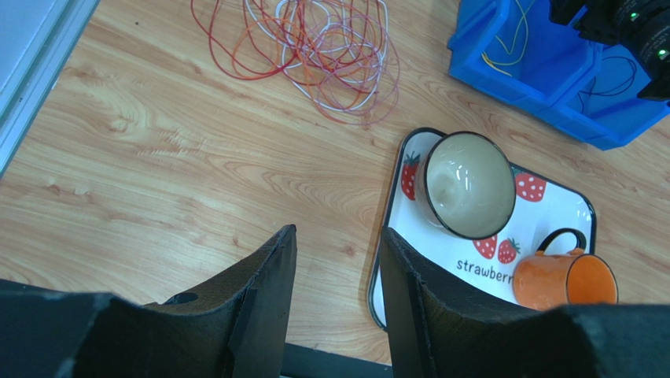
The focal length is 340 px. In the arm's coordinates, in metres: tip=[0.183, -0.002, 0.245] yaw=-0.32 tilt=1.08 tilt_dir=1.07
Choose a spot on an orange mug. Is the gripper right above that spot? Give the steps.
Orange mug: at (559, 279)
Going straight down, the gripper lands at: (268, 244)
Gap right in the image ≈ 0.337 m
Gap up in the image ≈ -0.038 m
Image right, in the arm's axes = (cos(yaw), sin(yaw)) = (cos(-0.32), sin(-0.32)) = (0.949, -0.315)
Image up, in the arm's axes = (-sin(yaw), cos(yaw)) = (0.315, 0.949)
Move = gap right · image right + gap up · image up = 0.337 · (0.949, -0.315) + (-0.038) · (0.315, 0.949) = (0.308, -0.142) m
Goal = tip + move = (0.183, -0.002) + (0.308, -0.142) = (0.491, -0.144) m
Distance to move = √(0.308² + (-0.142)²) = 0.339 m
Lined up (within 0.02 m)? 0.339 ≥ 0.02, so no
